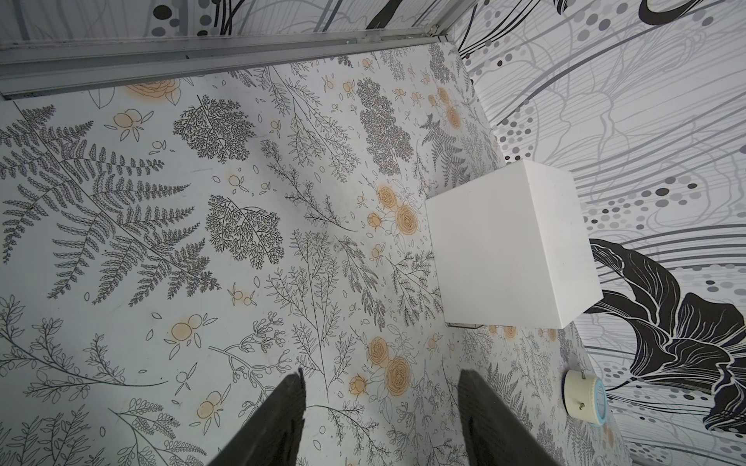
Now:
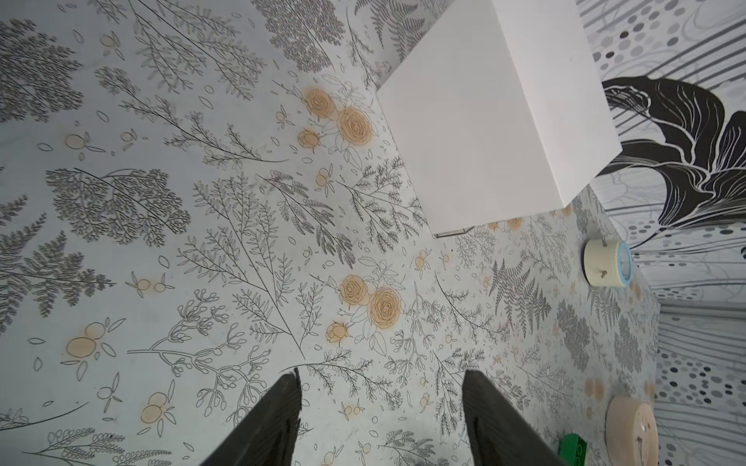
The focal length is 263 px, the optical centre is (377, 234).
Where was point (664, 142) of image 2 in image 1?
[635, 300]
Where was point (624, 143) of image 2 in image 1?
[604, 292]
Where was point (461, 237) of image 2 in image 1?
[466, 332]
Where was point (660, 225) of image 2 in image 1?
[631, 374]
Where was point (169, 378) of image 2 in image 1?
[228, 381]
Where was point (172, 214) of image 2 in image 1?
[273, 248]
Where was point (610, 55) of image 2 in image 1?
[594, 221]
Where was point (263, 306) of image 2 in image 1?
[311, 341]
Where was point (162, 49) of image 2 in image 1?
[303, 137]
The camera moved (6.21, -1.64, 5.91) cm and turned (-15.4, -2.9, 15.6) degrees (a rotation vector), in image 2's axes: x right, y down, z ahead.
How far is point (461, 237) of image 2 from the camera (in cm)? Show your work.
In image 1: (466, 332)
Lens distortion: small
Corrected for the turn = (466, 332) rotated by (15.4, 2.9, -15.6) degrees = (489, 231)
Disparity in x = 489 − 461 = 28 px
Pixels from centre = 489 − 377 = 112 px
Depth = (focal length × move right − pixels from centre × move ahead) ÷ disparity = (263 × 6.21 − 112 × 5.91) ÷ 28 = (1633.23 − 661.92) ÷ 28 = 971.31 ÷ 28 = 34.7 cm
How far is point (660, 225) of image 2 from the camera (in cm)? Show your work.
In image 1: (631, 374)
Lens distortion: small, but non-square pixels can throw off triangulation
Depth ≈ 60.1 cm
